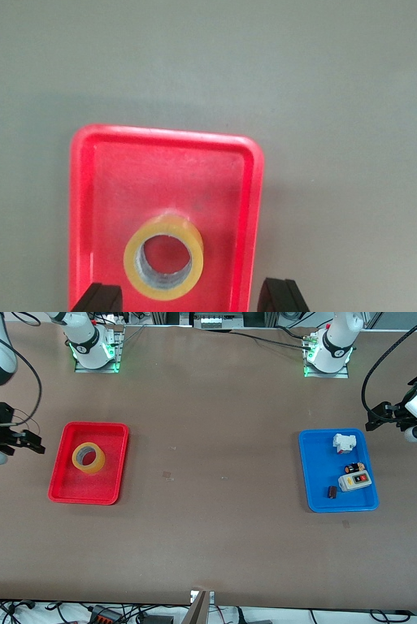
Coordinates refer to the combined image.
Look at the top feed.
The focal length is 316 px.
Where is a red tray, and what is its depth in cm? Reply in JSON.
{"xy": [227, 186], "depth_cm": 46.6}
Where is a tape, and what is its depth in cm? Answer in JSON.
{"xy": [162, 293], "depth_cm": 44.4}
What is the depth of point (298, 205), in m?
0.47
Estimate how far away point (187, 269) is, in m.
0.46
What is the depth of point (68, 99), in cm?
44.7
